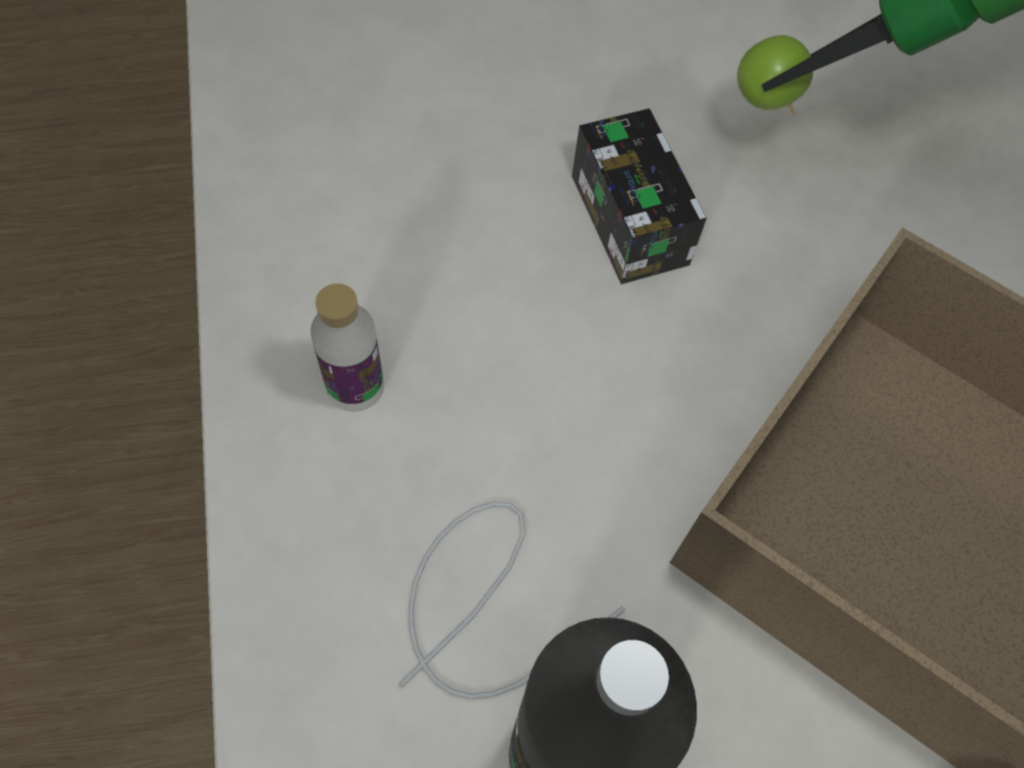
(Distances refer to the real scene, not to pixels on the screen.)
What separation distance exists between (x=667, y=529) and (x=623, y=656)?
361 mm

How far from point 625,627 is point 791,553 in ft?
1.054

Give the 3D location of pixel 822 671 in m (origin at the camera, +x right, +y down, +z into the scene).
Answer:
(0.233, 0.216, 0.749)

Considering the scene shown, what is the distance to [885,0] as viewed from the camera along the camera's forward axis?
697 mm

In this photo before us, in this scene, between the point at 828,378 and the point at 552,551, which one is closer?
the point at 552,551

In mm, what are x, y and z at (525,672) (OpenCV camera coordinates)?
(10, 214, 741)

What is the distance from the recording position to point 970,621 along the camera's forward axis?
76.9 centimetres

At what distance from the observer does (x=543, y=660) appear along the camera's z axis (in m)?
0.510

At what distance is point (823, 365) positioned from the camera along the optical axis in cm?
86.5

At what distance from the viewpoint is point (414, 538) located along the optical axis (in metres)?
0.784

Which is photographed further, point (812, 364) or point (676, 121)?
point (676, 121)

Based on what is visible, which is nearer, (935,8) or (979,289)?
(935,8)

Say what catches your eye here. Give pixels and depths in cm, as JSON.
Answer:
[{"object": "box", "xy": [637, 195], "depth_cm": 85.1}]

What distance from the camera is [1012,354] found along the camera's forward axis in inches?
31.73

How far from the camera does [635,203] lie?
847 mm

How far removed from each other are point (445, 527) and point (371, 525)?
0.191ft

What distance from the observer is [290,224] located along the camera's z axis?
2.992ft

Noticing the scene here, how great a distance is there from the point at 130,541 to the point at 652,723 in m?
1.338
